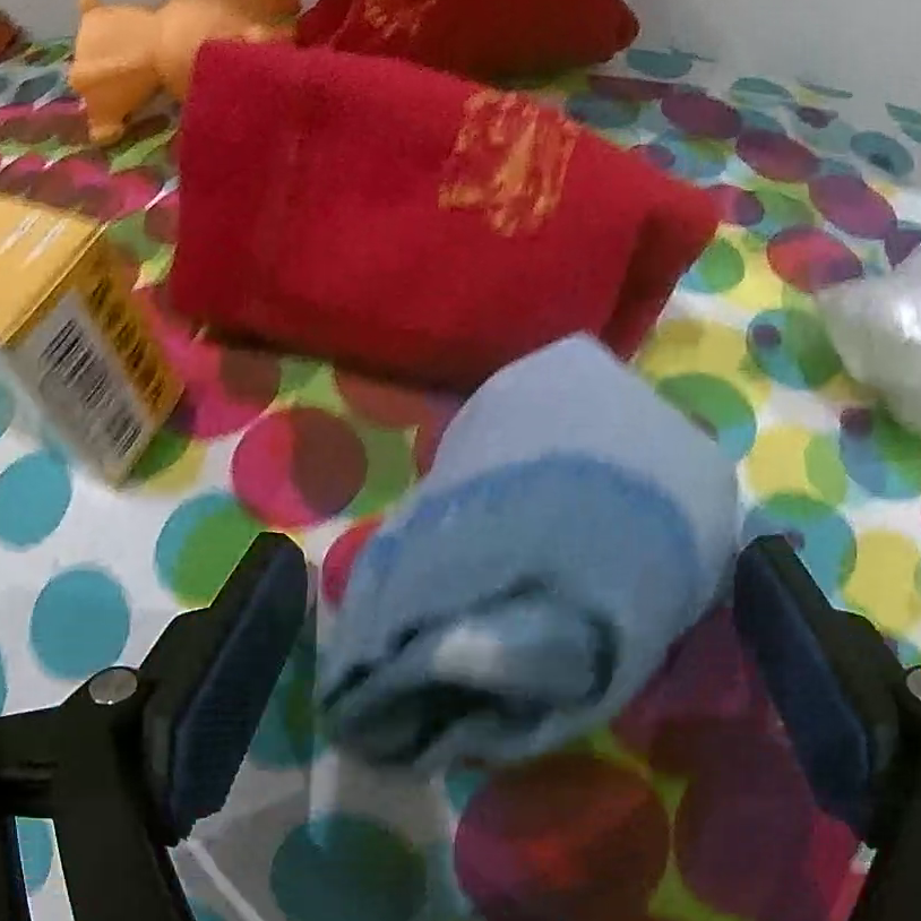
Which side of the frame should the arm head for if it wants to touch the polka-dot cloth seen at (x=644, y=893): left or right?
Right
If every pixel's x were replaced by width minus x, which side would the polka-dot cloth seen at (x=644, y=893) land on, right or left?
Left
